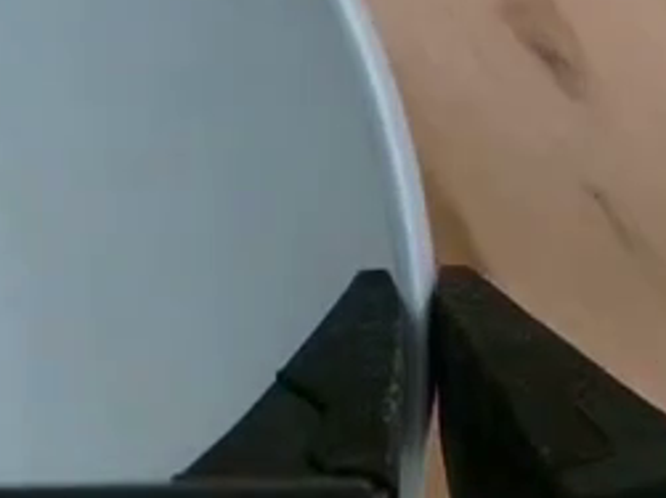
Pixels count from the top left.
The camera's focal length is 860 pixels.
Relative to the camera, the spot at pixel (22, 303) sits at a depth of 17 cm.
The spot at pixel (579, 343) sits 20 cm from the camera.
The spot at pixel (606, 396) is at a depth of 7 cm.
